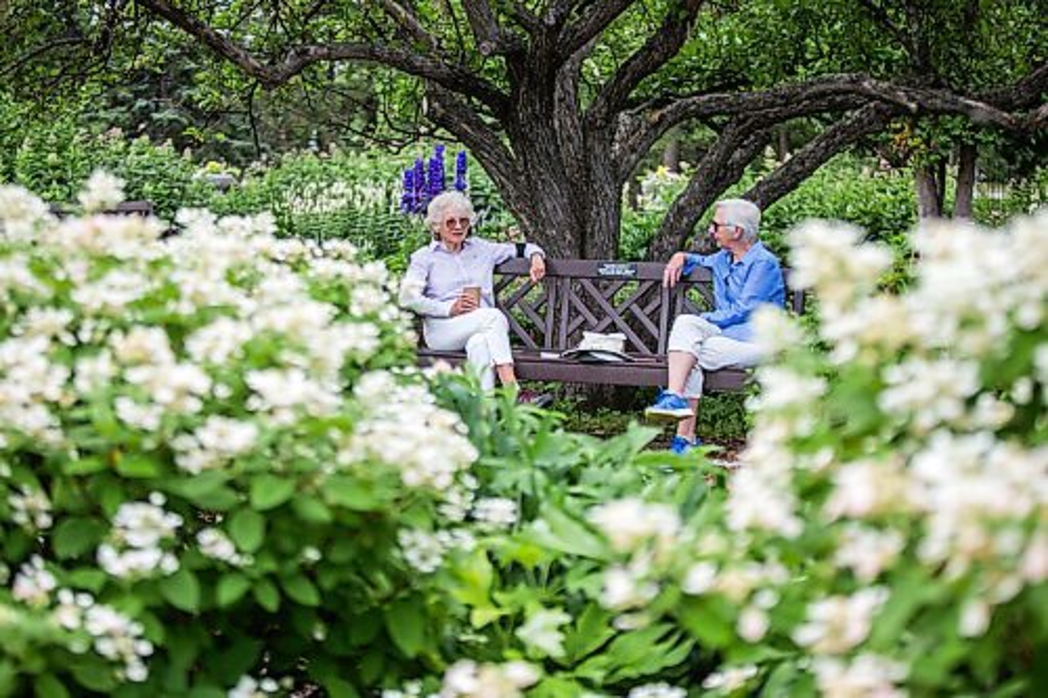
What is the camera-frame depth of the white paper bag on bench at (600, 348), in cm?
717.2
